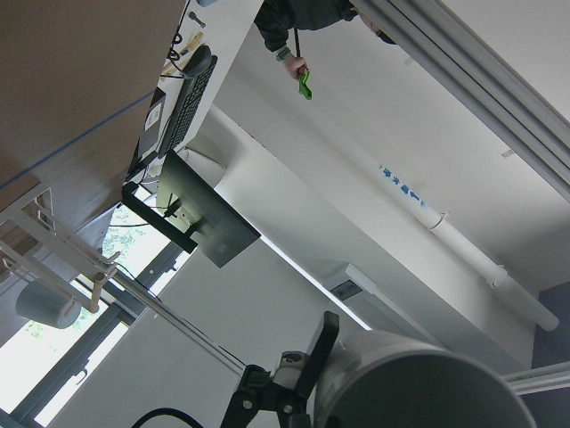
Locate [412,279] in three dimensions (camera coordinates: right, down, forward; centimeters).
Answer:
(79.2, 39.2, 257.6)

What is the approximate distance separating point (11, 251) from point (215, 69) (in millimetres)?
938

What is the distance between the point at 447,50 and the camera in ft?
1.59

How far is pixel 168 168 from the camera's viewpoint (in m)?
1.09

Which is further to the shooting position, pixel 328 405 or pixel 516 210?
pixel 516 210

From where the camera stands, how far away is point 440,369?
0.678 feet

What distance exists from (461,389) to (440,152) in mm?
2732

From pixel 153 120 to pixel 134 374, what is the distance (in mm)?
1766

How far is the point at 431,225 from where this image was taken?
2.65 meters

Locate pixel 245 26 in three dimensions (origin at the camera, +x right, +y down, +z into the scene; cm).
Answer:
(-12.7, -60.1, 131.0)

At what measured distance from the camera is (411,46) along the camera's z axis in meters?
0.50

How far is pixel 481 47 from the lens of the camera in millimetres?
478

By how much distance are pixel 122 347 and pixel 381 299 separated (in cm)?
163.3

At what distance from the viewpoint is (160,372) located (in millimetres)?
2339

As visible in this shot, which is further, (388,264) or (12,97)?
(388,264)

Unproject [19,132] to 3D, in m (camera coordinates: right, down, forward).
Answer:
(-0.326, -0.103, 0.506)

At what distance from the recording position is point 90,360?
2418mm

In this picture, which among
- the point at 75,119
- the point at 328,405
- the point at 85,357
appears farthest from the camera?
the point at 85,357

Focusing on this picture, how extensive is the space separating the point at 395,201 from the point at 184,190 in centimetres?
185.1

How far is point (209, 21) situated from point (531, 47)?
1.88 metres

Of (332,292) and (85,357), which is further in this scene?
(332,292)

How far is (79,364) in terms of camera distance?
7.811ft

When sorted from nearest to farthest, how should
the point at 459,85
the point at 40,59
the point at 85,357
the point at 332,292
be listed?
1. the point at 40,59
2. the point at 459,85
3. the point at 85,357
4. the point at 332,292
